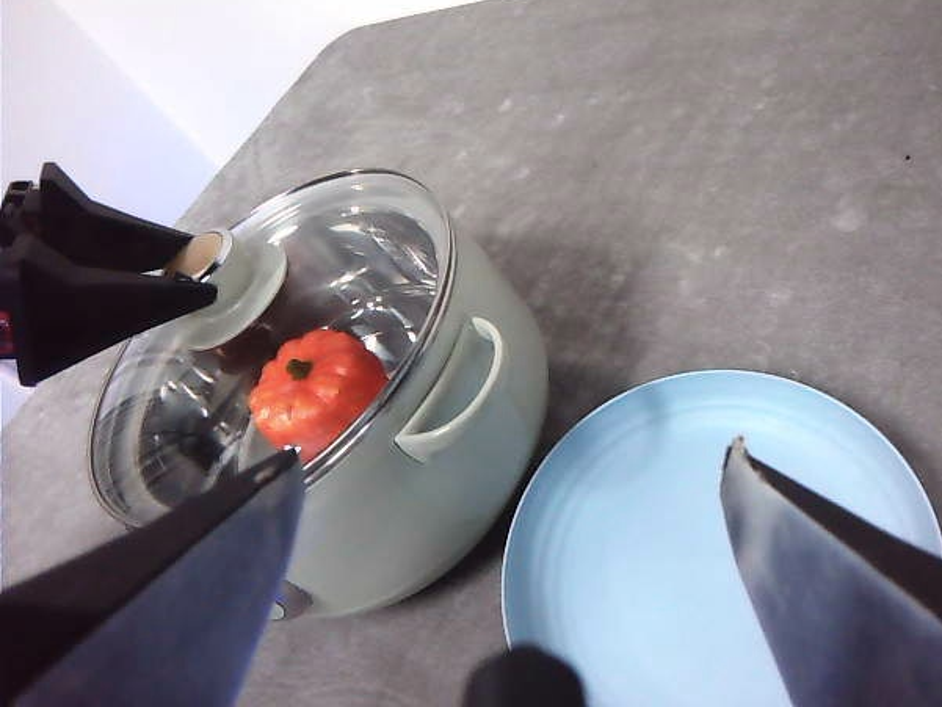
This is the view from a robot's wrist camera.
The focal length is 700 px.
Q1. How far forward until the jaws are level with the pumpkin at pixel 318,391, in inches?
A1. 9.5 in

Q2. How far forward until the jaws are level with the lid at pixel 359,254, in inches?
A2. 13.4 in

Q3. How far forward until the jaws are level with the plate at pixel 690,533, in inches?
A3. 7.0 in

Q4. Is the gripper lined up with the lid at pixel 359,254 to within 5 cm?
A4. No

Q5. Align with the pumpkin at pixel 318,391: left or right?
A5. Left

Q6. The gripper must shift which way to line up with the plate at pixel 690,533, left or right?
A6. Right

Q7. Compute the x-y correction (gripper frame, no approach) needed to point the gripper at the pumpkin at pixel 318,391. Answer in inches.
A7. Left 4.3 in; down 4.1 in

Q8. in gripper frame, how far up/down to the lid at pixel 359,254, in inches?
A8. Down 2.0 in

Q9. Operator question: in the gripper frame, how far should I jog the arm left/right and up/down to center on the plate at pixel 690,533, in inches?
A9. Right 3.5 in; down 6.0 in

